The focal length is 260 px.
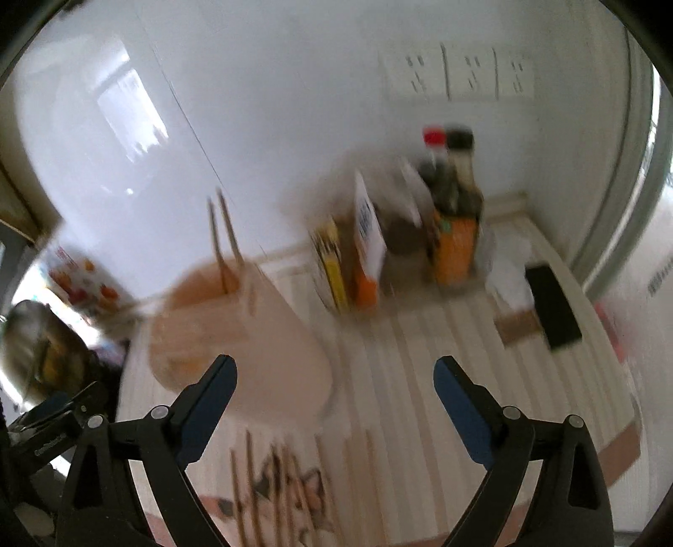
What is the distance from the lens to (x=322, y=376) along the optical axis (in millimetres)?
301

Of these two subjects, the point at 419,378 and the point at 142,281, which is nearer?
the point at 419,378

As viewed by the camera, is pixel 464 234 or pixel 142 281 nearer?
pixel 464 234

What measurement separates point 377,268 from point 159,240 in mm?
390

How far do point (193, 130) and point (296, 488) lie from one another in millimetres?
494

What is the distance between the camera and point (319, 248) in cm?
33.4

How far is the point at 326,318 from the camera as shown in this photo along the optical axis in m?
0.408

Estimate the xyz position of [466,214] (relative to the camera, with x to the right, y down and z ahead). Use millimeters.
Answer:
(146, -82, 258)

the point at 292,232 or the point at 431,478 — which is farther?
the point at 292,232

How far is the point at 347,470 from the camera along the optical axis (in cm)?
26.3

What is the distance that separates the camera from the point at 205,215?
0.369 m

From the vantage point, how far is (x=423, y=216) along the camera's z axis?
30.4 cm

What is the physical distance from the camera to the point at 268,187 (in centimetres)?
35.6

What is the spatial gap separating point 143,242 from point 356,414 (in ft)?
1.539

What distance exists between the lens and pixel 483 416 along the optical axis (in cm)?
6.5

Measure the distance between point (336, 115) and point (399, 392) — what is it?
0.375m

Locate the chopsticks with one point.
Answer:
(231, 233)

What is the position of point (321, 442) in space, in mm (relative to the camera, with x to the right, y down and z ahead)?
(-21, 204, 293)
